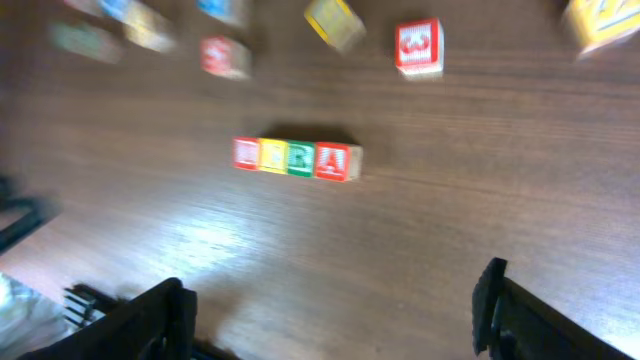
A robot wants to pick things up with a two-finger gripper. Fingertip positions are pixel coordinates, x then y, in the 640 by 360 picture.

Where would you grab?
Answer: [[298, 182], [301, 129]]

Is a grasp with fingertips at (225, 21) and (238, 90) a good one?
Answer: No

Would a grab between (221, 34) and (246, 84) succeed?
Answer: Yes

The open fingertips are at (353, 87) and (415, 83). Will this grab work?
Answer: No

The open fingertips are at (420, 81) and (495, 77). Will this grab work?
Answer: No

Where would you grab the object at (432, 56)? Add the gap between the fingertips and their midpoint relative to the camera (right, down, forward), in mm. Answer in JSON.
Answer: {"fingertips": [[390, 58], [459, 48]], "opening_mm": 53, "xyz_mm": [83, -98, 252]}

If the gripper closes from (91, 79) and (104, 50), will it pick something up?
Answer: No

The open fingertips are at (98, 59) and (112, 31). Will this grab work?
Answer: Yes

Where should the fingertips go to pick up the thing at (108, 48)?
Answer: [[103, 68], [107, 22]]

